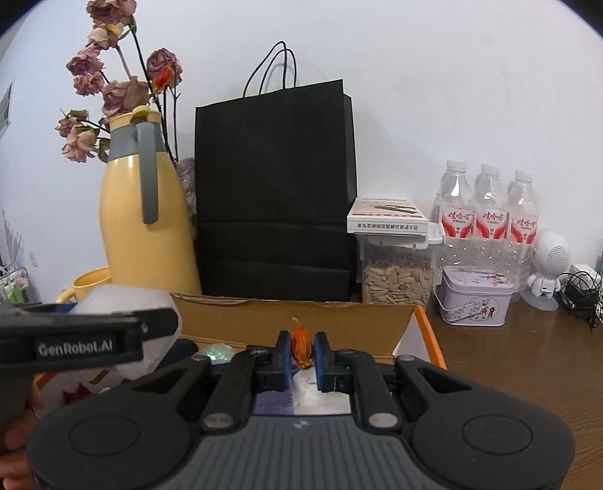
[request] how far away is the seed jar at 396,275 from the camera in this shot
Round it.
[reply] Around 36cm.
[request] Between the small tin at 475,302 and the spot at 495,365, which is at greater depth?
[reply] The small tin at 475,302 is more distant.
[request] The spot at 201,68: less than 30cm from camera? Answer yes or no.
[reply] no
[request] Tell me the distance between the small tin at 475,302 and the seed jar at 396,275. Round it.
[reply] I'd say 12cm.
